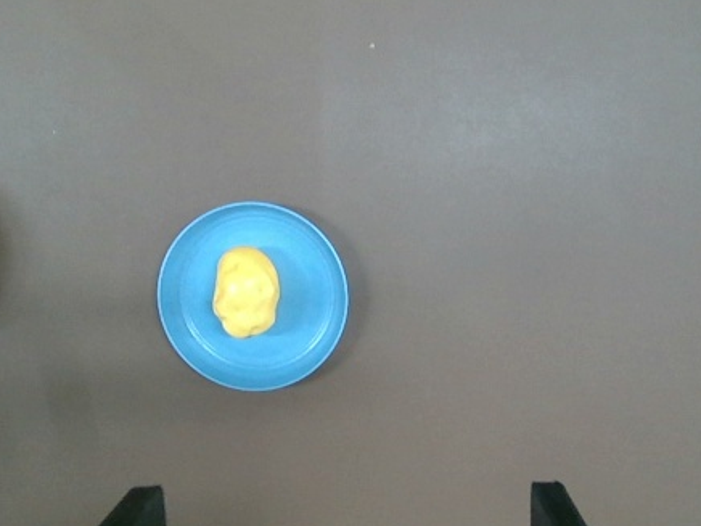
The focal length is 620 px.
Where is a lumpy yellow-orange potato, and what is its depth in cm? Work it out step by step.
Pixel: (245, 304)
Edge pixels: (240, 338), (253, 247)
Size in the image = √((253 − 240)² + (338 − 247)²) = 92 px
Real size ≈ 9.3 cm
Depth = focal length × real size ÷ size in the image = 620 × 9.3 ÷ 92 = 62.7 cm
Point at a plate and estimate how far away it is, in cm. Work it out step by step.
Pixel: (269, 361)
Edge pixels: (158, 295), (348, 295)
Size in the image = 348 − 158 = 190 px
Real size ≈ 19.8 cm
Depth = focal length × real size ÷ size in the image = 620 × 19.8 ÷ 190 = 64.6 cm
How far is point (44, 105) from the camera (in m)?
0.651
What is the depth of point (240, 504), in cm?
70.3
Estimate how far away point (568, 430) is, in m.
0.690
